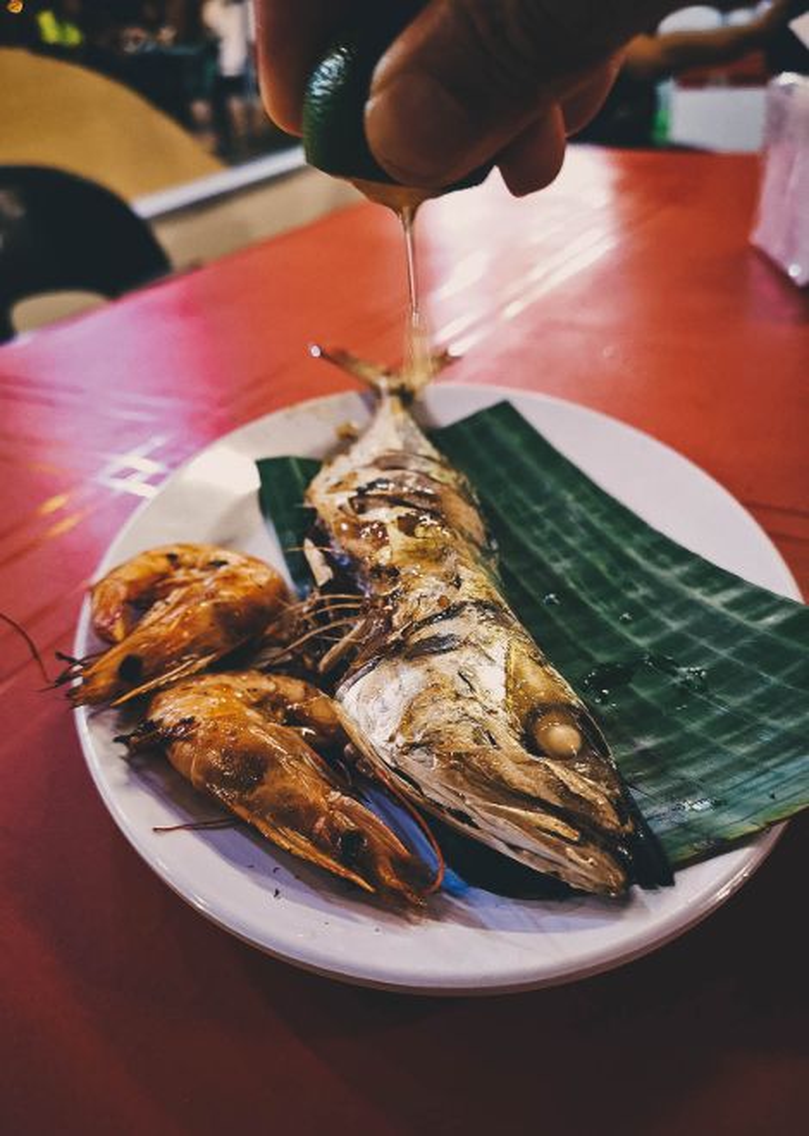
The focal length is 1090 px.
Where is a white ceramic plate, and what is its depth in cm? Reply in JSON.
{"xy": [321, 901], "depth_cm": 34.9}
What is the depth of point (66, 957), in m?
0.363
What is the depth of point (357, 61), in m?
0.356
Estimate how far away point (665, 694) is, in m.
0.422
